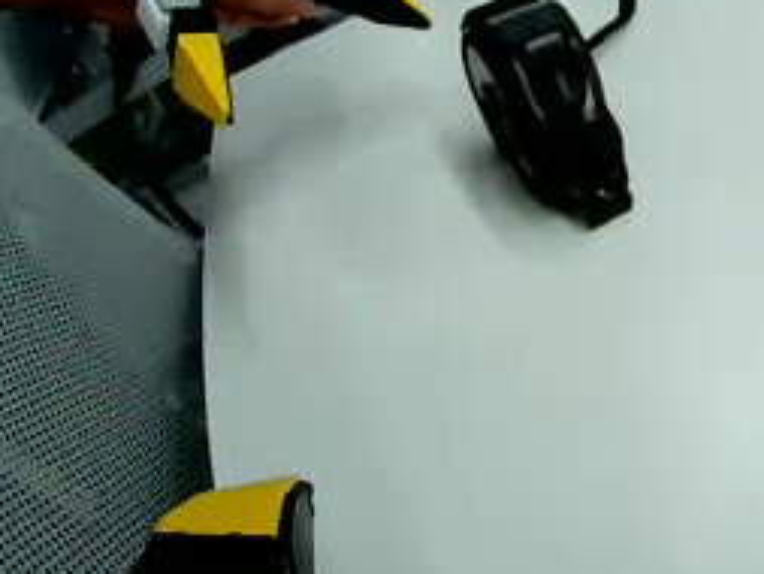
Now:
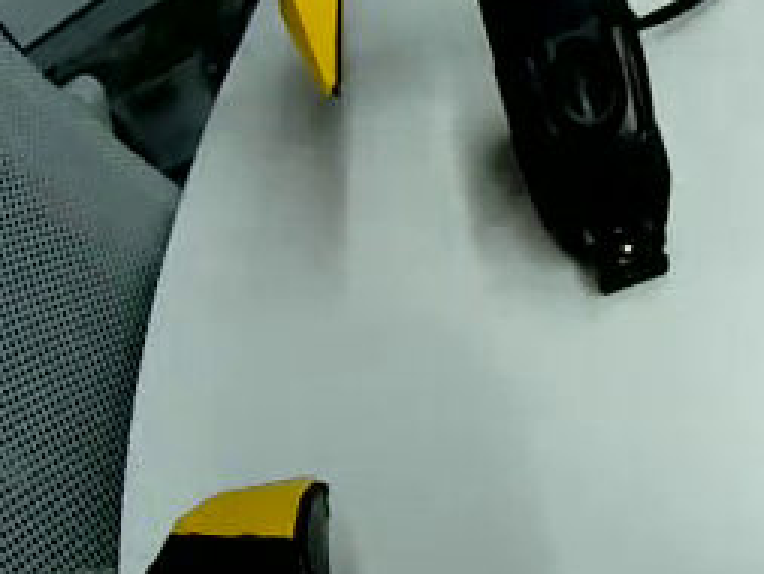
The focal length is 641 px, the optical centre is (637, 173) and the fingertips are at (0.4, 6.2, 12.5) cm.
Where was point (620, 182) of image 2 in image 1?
[590, 144]
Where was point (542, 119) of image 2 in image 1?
[529, 106]
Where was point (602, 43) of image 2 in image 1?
[567, 48]
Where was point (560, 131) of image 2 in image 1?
[545, 112]
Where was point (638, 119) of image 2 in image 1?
[594, 102]
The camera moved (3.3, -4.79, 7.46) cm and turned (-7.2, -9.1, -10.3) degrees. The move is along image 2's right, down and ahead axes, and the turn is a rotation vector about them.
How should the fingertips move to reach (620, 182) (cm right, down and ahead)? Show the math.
In image 1: (590, 144)
Lens distortion: small
Without the rotation = (590, 144) rotated by (7.2, 9.1, 10.3) degrees = (705, 64)
Parallax in y = 64 - 182 = -118 px
Pixels from centre = 64 - 173 = -109 px
Depth = (focal length × move down - pixels from centre × move ahead) / parallax = (641 × (-4.79) - (-109) × 7.46) / (-118) = (-3070.39 - (-813.14)) / (-118) = -2257.25 / (-118) = 19.1 cm
Right of the camera = (x - centre x) × depth / focal length = (620 - 637) × 19.1 / 641 = -0.5 cm
Down from the camera = (y - centre y) × depth / focal length = (182 - 173) × 19.1 / 641 = 0.3 cm
Offset = (right, down, depth) - fingertips = (-0.5, 0.3, 19.1) - (0.4, 6.2, 12.5) = (-0.9, -5.9, 6.6) cm
Is that point where the fingertips would close? no
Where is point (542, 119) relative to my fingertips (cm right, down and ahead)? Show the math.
In image 1: (529, 106)
Lens distortion: small
Without the rotation = (529, 106) rotated by (7.2, 9.1, 10.3) degrees = (651, 15)
Parallax in x = 651 - 542 = 109 px
Pixels from centre = 651 - 637 = 14 px
Depth = (focal length × move right - pixels from centre × move ahead) / parallax = (641 × 3.3 - 14 × 7.46) / 109 = (2115.3 - 104.44) / 109 = 2010.86 / 109 = 18.4 cm
Right of the camera = (x - centre x) × depth / focal length = (542 - 637) × 18.4 / 641 = -2.7 cm
Down from the camera = (y - centre y) × depth / focal length = (119 - 173) × 18.4 / 641 = -1.6 cm
Offset = (right, down, depth) - fingertips = (-2.7, -1.6, 18.4) - (0.4, 6.2, 12.5) = (-3.1, -7.8, 5.9) cm
Is that point where the fingertips would close? no
